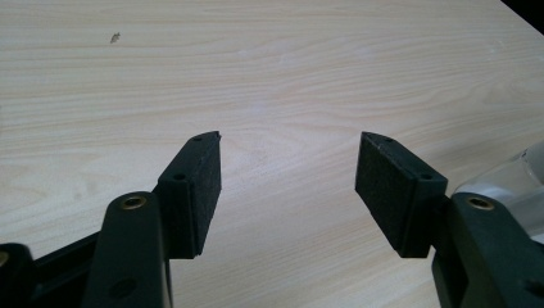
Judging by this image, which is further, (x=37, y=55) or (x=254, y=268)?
(x=37, y=55)

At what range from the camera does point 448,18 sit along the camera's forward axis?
1.456 feet

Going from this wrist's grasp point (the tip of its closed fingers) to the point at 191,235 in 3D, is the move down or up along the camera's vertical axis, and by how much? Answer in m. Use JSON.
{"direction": "down", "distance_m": 0.028}

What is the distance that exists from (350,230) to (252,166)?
87 mm

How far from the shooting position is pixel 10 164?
0.17 m

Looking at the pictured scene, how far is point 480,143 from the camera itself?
11.61 inches

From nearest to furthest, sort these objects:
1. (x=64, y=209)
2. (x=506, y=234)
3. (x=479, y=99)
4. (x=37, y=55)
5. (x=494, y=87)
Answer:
(x=506, y=234) → (x=64, y=209) → (x=37, y=55) → (x=479, y=99) → (x=494, y=87)

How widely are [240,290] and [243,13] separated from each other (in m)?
0.28

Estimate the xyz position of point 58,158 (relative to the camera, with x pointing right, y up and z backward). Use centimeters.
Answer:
(-14.1, -0.3, -18.2)

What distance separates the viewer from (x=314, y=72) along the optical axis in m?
0.29

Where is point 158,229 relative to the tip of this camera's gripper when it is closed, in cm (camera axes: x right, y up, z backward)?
(-3.1, -2.2, 4.3)

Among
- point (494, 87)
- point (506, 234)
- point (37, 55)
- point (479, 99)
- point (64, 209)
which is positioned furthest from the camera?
point (494, 87)

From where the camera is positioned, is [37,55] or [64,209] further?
[37,55]

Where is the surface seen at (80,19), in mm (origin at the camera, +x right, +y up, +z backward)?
(-175, 123, -252)

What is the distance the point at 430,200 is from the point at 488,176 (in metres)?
0.18

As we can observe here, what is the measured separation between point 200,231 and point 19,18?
282 millimetres

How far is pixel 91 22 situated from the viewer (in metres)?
0.25

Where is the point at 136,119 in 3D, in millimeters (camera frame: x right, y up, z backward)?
(-103, 26, -212)

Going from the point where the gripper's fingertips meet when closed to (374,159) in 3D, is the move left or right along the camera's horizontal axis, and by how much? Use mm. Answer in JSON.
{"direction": "right", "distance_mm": 33}

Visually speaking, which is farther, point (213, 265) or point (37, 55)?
point (37, 55)

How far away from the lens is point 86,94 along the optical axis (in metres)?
0.21

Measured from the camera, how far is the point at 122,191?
18.1 cm

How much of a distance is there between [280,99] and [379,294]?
17.4cm

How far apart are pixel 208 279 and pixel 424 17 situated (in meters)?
0.47

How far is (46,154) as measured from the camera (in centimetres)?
18.2

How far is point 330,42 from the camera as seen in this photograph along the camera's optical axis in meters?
0.33

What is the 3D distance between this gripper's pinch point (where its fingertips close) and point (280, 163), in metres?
0.11
